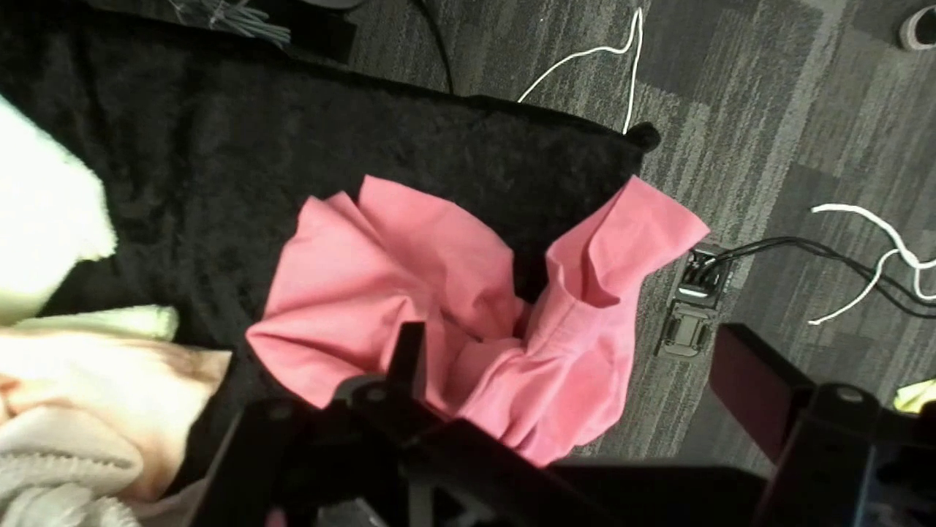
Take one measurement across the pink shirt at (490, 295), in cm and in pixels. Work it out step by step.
Real span ≈ 17.4 cm
Endpoints: (288, 242), (634, 333)
Span in pixels = √((634 - 288)² + (333 - 242)²) = 358 px
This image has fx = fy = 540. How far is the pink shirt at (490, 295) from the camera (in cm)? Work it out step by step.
Depth = focal length × real span / span in pixels = 540 × 17.4 / 358 = 26.2 cm
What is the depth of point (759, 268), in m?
1.463
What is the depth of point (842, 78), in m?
1.366
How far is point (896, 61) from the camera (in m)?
1.383
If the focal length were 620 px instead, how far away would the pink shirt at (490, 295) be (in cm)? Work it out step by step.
Depth = focal length × real span / span in pixels = 620 × 17.4 / 358 = 30.1 cm
